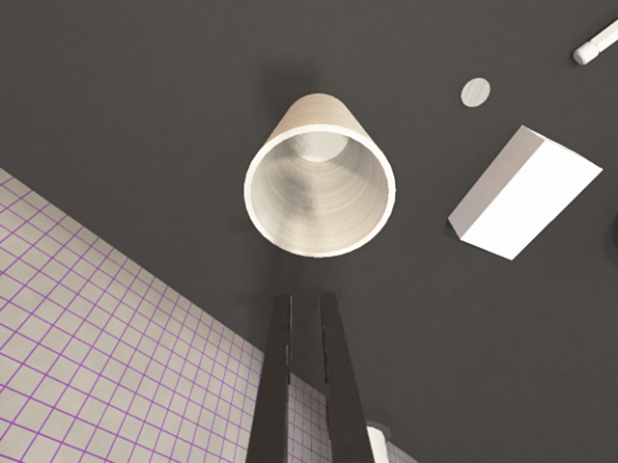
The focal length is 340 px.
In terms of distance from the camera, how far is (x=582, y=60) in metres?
0.221

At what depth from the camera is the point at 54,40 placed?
0.747 feet

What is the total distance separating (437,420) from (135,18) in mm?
583

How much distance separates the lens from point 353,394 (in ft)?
0.261

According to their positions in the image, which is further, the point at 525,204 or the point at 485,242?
the point at 485,242

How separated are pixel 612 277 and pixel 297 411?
415 mm

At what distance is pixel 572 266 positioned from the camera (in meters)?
0.332

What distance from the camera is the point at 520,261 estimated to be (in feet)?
1.081

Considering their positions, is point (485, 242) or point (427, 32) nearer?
point (427, 32)

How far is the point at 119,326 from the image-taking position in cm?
35.2

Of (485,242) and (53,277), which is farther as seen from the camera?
(53,277)

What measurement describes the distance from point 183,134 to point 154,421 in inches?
10.67

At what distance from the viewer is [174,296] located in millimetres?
429

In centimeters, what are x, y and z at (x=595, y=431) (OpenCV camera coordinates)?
(43.0, 30.1, 51.5)

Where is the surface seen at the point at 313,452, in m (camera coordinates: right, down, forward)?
(0.006, 0.310, 0.480)

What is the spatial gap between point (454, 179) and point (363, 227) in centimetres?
13.1

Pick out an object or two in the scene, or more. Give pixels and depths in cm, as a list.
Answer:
- block [520, 193]: 25.0 cm
- cup [319, 181]: 24.8 cm
- coin [475, 92]: 24.0 cm

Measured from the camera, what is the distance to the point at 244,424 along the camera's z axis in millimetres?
412
